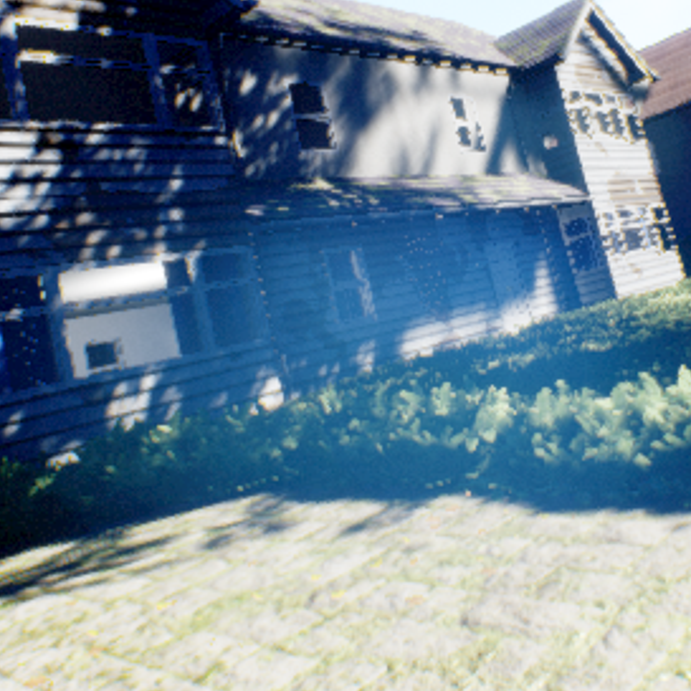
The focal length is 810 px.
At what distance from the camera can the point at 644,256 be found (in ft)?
71.6

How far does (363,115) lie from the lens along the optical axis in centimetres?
1708

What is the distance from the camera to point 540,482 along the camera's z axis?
6.13 m

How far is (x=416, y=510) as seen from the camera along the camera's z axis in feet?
20.9

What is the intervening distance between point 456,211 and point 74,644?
12.5 metres

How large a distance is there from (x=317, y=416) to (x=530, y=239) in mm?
13479

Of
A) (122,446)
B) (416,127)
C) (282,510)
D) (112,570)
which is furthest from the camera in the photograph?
(416,127)

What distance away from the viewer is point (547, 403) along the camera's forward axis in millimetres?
6179

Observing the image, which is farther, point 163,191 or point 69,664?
point 163,191

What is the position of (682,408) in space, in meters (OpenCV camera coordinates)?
(2.28, 0.42, 5.31)

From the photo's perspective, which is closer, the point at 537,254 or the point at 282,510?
the point at 282,510

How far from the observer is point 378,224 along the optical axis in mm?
15406

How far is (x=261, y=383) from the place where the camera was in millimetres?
13114

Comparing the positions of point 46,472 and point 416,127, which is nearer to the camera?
point 46,472

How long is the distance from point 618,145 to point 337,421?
56.5ft

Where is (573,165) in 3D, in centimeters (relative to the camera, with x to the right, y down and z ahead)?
(612, -482, 2062)

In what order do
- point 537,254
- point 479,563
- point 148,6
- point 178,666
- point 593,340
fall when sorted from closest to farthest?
point 178,666 < point 479,563 < point 593,340 < point 148,6 < point 537,254

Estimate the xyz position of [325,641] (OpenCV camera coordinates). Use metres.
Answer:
(-0.05, 1.42, 4.44)

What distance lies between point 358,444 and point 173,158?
708 centimetres

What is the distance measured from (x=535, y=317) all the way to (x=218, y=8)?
10.6 meters

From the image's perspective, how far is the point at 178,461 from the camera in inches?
334

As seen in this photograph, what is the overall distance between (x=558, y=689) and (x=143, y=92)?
22276 mm

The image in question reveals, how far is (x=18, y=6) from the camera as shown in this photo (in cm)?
1148
